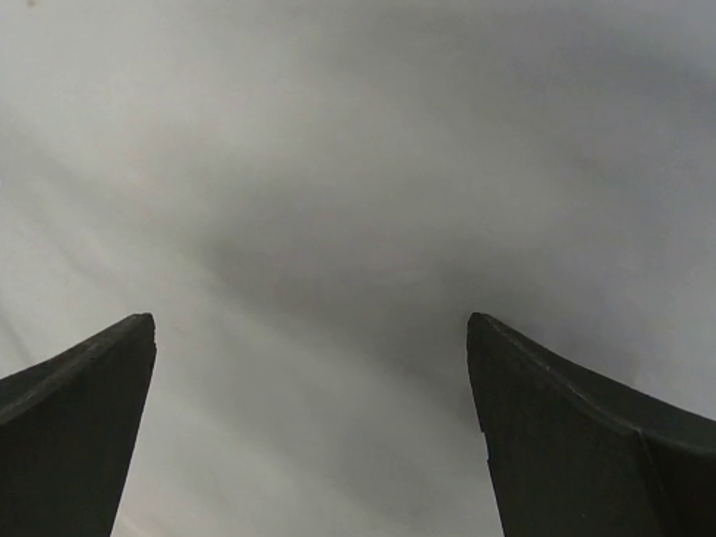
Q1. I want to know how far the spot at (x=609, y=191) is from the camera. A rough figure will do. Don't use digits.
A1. one hundred twenty-nine millimetres

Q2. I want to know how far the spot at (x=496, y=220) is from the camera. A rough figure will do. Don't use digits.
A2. one hundred forty millimetres

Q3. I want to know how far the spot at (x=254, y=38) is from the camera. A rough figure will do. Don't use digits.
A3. one hundred forty-five millimetres

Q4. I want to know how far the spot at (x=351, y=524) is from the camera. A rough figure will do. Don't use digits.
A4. one hundred eighty-seven millimetres

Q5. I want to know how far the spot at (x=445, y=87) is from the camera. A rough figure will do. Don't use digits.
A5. one hundred thirty-three millimetres

